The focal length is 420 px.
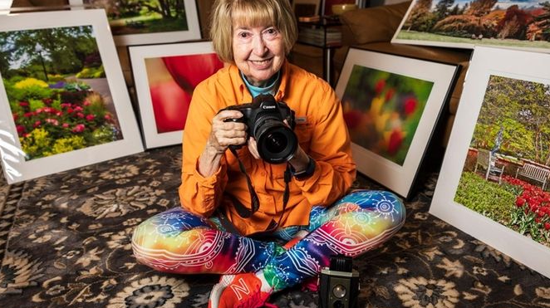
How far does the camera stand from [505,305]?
119 centimetres

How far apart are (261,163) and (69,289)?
0.70 m

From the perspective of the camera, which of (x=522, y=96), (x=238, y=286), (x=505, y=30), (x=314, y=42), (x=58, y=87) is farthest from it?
(x=314, y=42)

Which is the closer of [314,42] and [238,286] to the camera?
[238,286]

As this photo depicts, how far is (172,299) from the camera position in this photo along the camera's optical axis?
4.07 ft

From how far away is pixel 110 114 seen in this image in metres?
2.30

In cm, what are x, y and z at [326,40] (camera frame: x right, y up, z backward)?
(33, 74, -276)

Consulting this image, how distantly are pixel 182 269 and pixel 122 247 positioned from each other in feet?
1.57

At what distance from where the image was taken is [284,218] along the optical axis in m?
1.30

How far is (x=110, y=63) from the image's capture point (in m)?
2.31

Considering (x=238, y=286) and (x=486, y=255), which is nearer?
(x=238, y=286)

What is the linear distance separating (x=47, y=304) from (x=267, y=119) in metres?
0.86

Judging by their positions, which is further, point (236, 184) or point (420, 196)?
point (420, 196)

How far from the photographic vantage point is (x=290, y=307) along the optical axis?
1.19 meters

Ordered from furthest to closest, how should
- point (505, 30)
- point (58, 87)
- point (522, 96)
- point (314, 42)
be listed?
point (314, 42), point (58, 87), point (505, 30), point (522, 96)

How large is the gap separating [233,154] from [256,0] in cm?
42

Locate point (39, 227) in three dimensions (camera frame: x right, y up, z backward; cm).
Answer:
(-90, -28, -165)

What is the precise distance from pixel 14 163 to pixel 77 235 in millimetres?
713

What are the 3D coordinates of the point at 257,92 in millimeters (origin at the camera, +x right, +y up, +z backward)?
(-51, 177, -1221)

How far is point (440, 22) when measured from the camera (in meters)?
2.07

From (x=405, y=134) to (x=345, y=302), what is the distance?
3.19 ft

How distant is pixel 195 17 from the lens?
275cm

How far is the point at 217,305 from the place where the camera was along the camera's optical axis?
1.08 m
